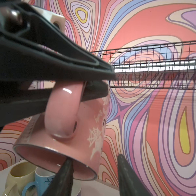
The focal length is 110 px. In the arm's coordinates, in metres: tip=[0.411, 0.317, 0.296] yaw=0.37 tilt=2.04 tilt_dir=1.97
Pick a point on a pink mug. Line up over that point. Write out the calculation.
Pink mug: at (88, 129)
Spot straight below the gripper: (91, 160)
Offset right in the picture ≈ -0.004 m
Offset up in the picture ≈ 0.004 m
Picture right, in the arm's axes = (cos(yaw), sin(yaw)) = (cos(0.37), sin(0.37)) = (0.932, 0.362)
Picture up, in the arm's axes = (-sin(yaw), cos(yaw)) = (-0.362, 0.932)
Move = offset right × picture right + offset up × picture up = -0.004 × (0.932, 0.362) + 0.004 × (-0.362, 0.932) = (-0.005, 0.002) m
New position = tip + move = (0.411, 0.317) + (-0.005, 0.002) = (0.406, 0.319) m
Length of the move = √((-0.005)² + 0.002²) = 0.005 m
Already lined up (within 0.02 m)? 0.005 < 0.02, so yes
